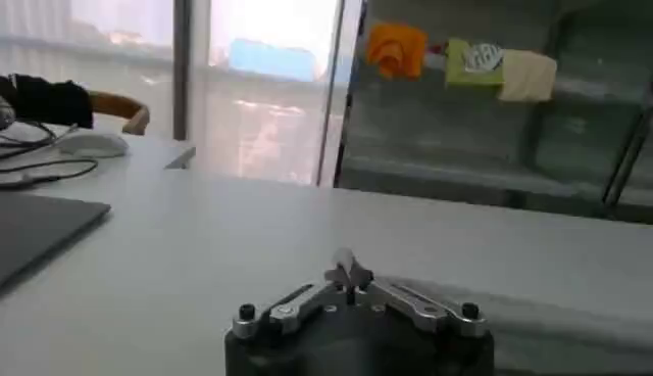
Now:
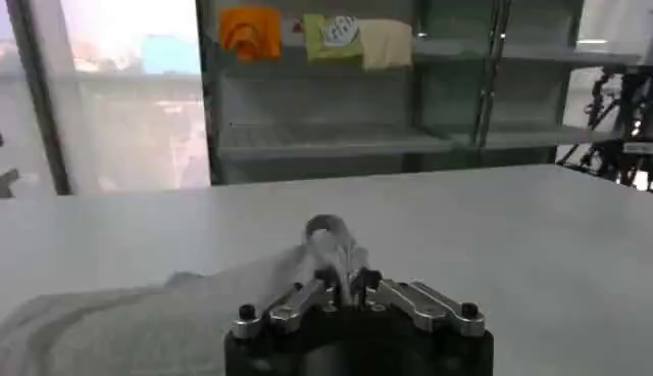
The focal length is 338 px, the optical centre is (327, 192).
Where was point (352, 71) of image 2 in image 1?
[471, 99]
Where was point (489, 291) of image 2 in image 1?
out of view
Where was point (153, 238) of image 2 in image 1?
[359, 236]
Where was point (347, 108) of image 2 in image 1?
[458, 136]
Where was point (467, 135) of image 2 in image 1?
[596, 184]
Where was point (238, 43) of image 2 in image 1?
[383, 58]
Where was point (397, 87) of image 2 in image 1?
[514, 122]
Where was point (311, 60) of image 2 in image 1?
[448, 84]
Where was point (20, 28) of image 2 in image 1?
[181, 25]
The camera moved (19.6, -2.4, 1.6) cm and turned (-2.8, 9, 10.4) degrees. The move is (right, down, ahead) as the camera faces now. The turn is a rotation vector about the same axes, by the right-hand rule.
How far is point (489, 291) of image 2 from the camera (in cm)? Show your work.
In image 1: out of view, so can't triangulate
Depth by eye ≈ 33.4 cm
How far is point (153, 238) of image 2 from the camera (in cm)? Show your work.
In image 1: (359, 236)
Lens distortion: small
Corrected for the turn = (359, 236) rotated by (2.8, -9, -10.4) degrees = (312, 218)
Parallax in x = 312 - 153 = 159 px
Pixels from centre = 312 - 327 = -15 px
Depth = (focal length * move right - pixels from centre * move ahead) / parallax = (338 * 19.6 - (-15) * 1.6) / 159 = (6624.8 - (-24)) / 159 = 6648.8 / 159 = 41.8 cm
